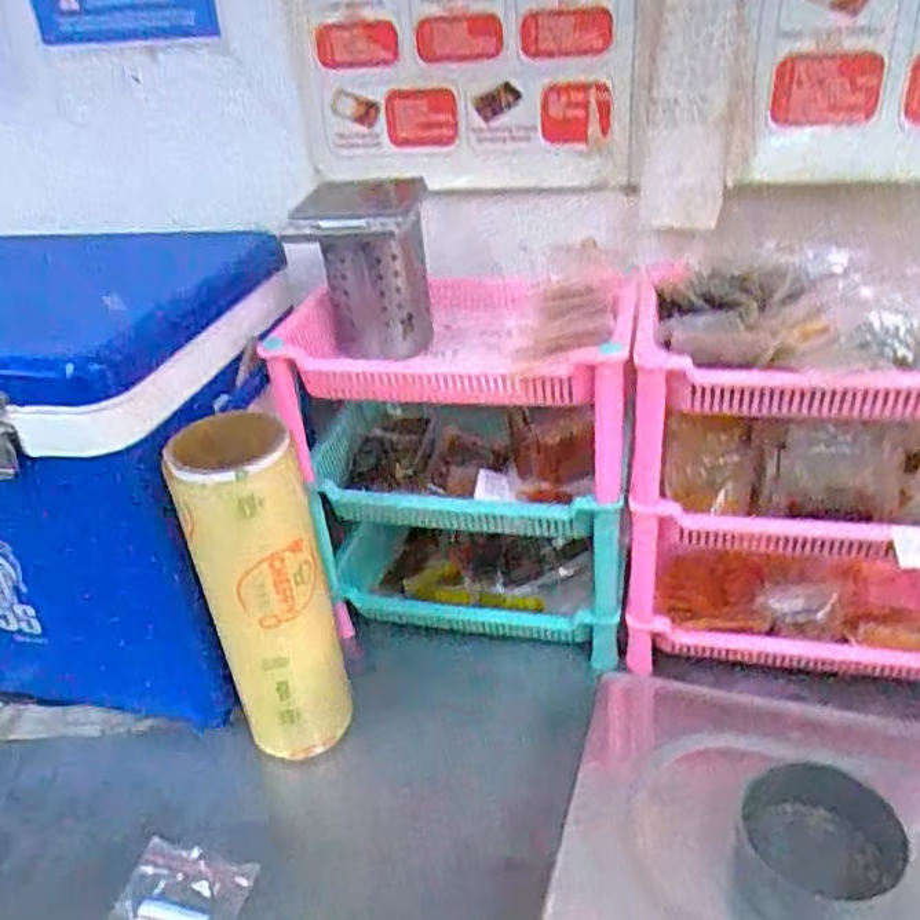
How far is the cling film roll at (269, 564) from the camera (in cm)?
63.6
